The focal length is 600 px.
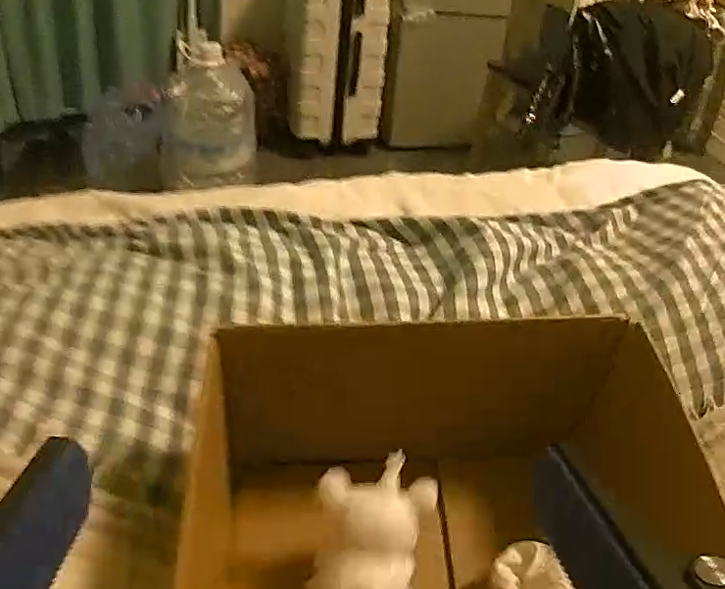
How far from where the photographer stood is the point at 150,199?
1.981 ft

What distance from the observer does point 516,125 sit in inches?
59.23

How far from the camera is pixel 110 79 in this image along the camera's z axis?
1.98 metres

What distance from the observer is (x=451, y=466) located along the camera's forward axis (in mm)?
342

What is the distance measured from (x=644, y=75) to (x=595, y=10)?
0.19 m

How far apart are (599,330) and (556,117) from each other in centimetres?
120.0

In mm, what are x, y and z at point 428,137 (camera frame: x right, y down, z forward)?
(236, -546, 2059)

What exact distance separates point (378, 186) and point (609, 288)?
1.114 feet

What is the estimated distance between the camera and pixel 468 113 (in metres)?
2.04

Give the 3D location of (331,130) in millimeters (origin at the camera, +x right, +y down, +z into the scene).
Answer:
(-97, -535, 1925)

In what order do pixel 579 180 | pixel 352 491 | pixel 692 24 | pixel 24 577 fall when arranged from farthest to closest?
pixel 692 24 > pixel 579 180 > pixel 352 491 > pixel 24 577

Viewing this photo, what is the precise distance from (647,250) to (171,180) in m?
1.45

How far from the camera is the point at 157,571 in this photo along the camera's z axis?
251 millimetres

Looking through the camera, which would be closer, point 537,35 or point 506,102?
point 506,102

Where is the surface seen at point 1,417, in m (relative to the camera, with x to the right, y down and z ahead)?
(-0.181, 0.064, 0.261)

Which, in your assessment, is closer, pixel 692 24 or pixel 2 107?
pixel 692 24

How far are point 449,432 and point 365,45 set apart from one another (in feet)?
5.42

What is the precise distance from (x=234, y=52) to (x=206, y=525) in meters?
1.86

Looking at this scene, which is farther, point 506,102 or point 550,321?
point 506,102

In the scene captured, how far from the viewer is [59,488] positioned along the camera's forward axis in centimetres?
9.5

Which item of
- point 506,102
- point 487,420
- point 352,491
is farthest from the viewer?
point 506,102

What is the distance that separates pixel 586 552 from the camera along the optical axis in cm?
9.3

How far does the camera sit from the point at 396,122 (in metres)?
1.99
